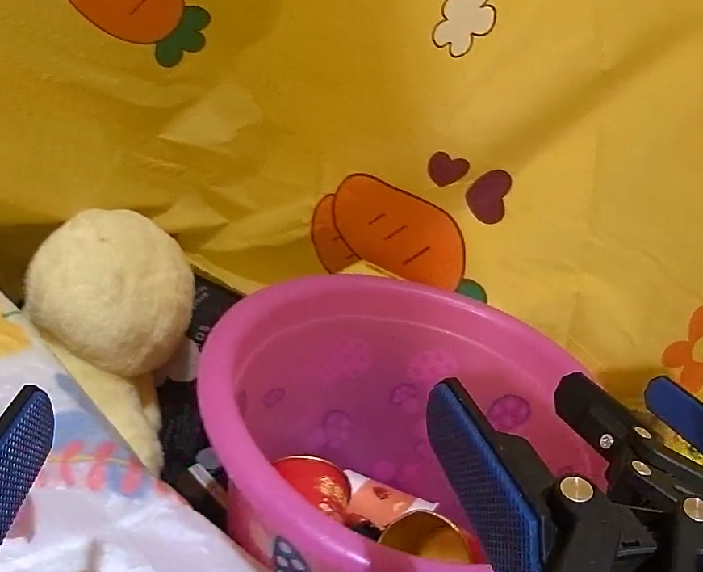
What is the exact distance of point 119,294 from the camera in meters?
0.326

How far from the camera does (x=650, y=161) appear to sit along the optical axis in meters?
0.343

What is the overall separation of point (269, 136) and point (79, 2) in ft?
0.785

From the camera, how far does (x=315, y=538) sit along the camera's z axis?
14.9cm

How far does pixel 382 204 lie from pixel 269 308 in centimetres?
20.3

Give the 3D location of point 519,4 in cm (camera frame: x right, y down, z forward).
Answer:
(15.1, -22.3, 34.3)

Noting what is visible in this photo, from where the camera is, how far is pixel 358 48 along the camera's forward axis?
426 millimetres

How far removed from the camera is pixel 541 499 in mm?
77

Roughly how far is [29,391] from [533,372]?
30.5cm

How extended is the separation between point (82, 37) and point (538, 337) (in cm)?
44.0

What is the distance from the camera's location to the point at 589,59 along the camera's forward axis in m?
0.335

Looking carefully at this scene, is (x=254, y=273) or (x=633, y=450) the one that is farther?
(x=254, y=273)

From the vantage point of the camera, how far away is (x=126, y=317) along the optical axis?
33.0 centimetres

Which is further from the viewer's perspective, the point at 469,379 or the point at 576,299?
the point at 576,299

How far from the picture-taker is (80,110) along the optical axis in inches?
14.72

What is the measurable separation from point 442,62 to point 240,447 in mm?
348

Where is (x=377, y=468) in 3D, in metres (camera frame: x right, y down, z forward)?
(0.027, 0.153, 0.395)

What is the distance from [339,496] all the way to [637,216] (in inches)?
12.58

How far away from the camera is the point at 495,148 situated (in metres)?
0.397

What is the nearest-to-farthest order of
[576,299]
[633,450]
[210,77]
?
[633,450]
[576,299]
[210,77]

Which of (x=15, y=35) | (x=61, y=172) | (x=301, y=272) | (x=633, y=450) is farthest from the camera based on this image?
(x=301, y=272)

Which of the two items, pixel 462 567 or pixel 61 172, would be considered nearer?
pixel 462 567

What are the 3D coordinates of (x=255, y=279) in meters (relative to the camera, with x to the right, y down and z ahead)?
(-0.108, -0.007, 0.545)
